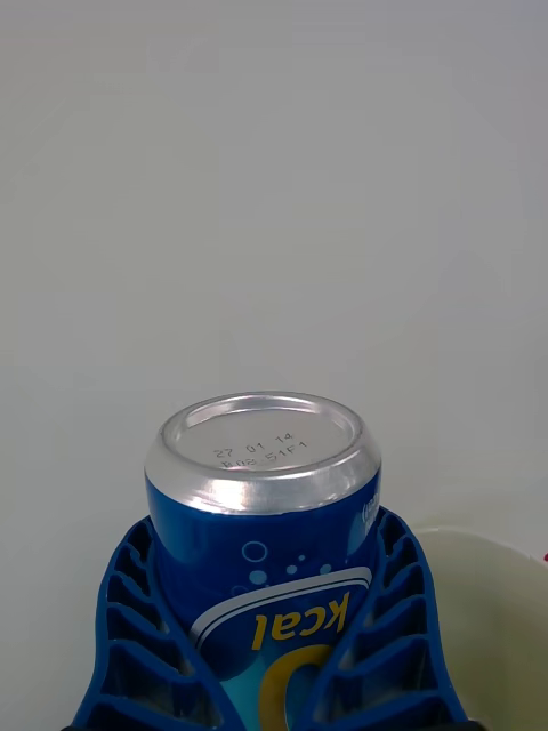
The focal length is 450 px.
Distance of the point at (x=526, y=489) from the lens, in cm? It's roughly 51.0 cm from the lens.
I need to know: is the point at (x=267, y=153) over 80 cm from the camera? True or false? false
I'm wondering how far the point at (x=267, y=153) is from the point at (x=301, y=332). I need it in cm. ~14.2 cm
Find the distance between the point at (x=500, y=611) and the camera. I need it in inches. That's 18.0 in.
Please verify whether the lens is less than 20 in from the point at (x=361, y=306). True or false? true
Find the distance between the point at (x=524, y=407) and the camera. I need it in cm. The depth is 49.2 cm.
